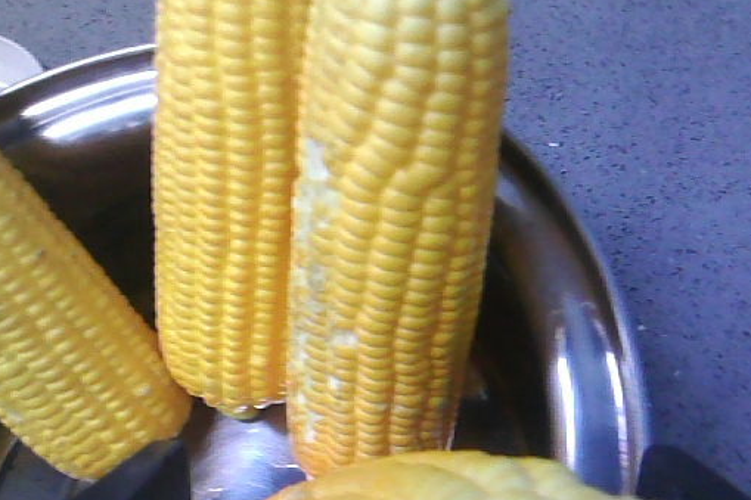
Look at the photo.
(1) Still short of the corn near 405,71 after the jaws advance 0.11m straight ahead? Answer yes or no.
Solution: No.
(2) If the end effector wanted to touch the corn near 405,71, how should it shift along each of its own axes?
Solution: Left 0.002m / up 0.064m / forward 0.045m.
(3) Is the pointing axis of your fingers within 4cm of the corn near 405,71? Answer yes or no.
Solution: No.
